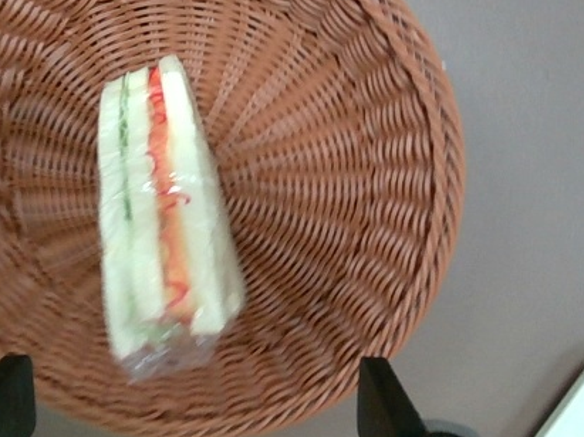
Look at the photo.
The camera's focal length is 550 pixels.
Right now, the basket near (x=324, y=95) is 0.192 meters from the gripper tips.
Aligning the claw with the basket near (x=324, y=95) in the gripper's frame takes 0.060 meters to the right and 0.079 meters up.
